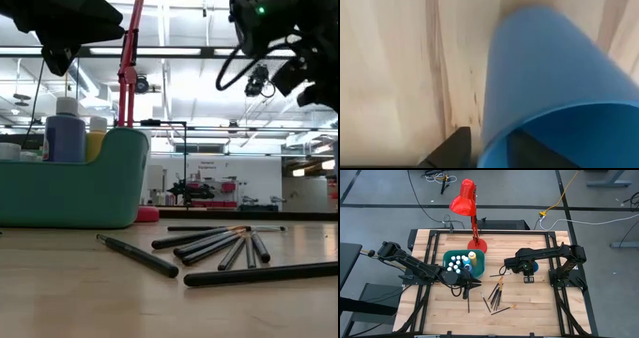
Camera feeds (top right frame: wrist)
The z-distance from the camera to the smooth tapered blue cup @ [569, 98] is 0.09 meters.
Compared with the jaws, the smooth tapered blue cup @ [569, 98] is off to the right.
